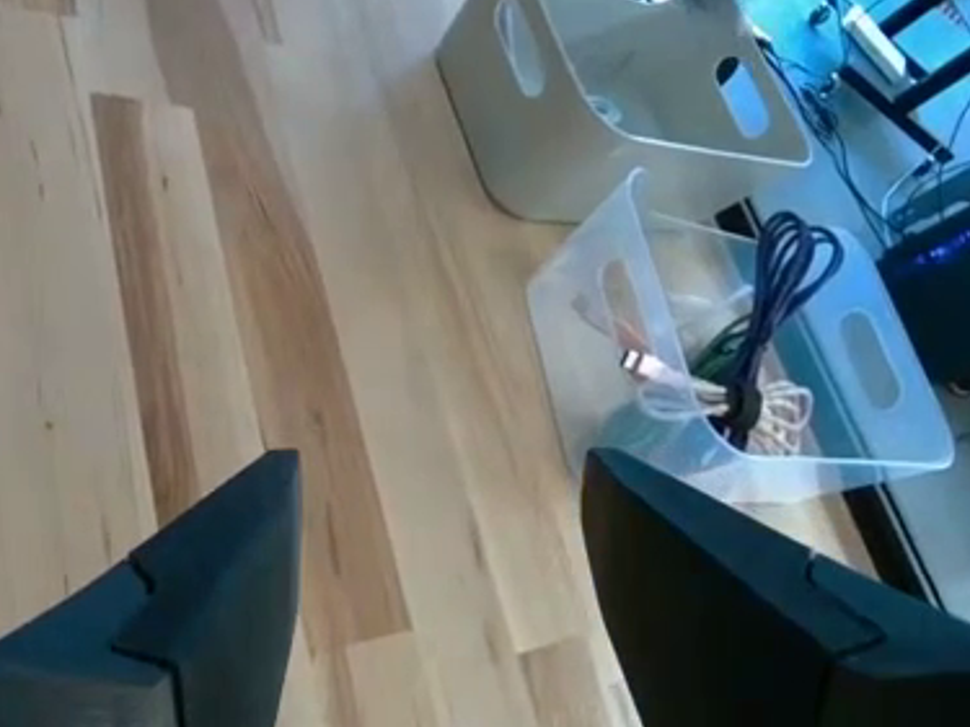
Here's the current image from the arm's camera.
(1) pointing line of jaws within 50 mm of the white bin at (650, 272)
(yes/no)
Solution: no
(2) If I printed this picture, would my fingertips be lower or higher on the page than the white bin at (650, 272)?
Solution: lower
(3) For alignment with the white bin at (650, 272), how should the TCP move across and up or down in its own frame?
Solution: right: 102 mm; down: 42 mm
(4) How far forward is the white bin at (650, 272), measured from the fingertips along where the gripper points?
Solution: 238 mm
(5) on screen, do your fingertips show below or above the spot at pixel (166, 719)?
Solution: above
